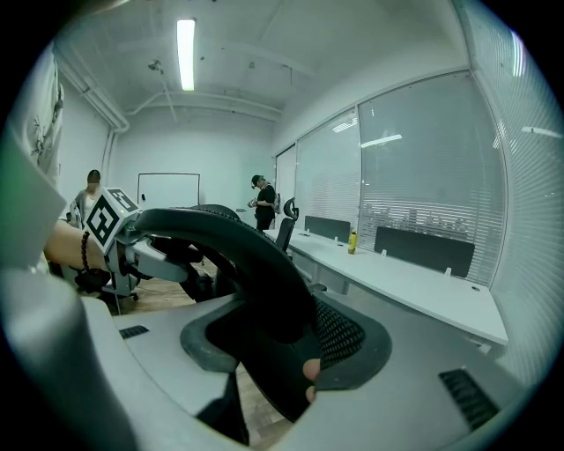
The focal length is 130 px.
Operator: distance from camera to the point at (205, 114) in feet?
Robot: Roughly 7.6ft from the viewpoint.
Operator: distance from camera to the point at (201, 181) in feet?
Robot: Roughly 8.4ft from the viewpoint.
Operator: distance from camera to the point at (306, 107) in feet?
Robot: Roughly 6.2ft from the viewpoint.
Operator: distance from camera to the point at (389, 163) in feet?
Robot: Roughly 3.1ft from the viewpoint.
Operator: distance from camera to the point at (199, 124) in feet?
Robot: Roughly 7.6ft from the viewpoint.
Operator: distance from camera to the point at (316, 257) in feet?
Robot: Roughly 3.3ft from the viewpoint.
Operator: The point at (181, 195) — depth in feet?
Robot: 7.0ft, roughly.
